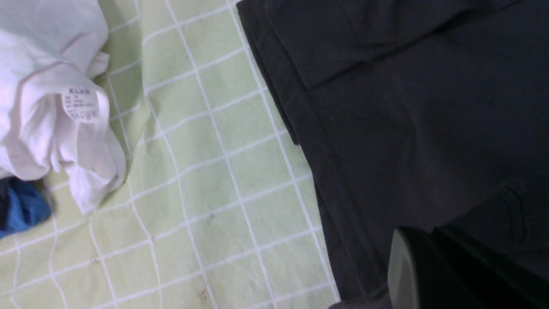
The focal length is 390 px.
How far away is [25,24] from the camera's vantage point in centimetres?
30.1

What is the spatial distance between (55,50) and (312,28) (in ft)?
0.660

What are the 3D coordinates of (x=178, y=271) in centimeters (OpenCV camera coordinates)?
(-7.9, 9.2, 31.7)

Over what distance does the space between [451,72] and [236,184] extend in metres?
0.180

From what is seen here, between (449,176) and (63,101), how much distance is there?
28.4cm

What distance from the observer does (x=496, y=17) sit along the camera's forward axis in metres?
0.265

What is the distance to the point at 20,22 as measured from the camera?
30.1 centimetres

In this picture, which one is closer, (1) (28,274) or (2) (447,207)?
(2) (447,207)

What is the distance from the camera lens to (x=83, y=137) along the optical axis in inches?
12.59

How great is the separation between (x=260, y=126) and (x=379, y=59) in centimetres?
10.4

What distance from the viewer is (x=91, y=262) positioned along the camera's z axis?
344 millimetres

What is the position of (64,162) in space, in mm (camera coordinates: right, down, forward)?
(-178, 3, 328)

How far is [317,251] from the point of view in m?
0.295

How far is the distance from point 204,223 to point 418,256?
23.7cm

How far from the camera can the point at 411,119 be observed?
0.907 ft

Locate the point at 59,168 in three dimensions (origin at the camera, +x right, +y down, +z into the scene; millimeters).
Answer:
(-184, 8, 332)

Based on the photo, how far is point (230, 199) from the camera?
1.036 ft

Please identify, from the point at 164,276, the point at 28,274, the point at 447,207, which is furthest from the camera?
the point at 28,274

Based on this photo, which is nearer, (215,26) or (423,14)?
(423,14)

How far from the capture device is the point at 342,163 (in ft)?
0.954

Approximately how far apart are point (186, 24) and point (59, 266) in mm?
245

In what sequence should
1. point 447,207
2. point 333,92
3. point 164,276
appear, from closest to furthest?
1. point 447,207
2. point 333,92
3. point 164,276

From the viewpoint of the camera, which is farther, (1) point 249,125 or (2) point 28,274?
(2) point 28,274
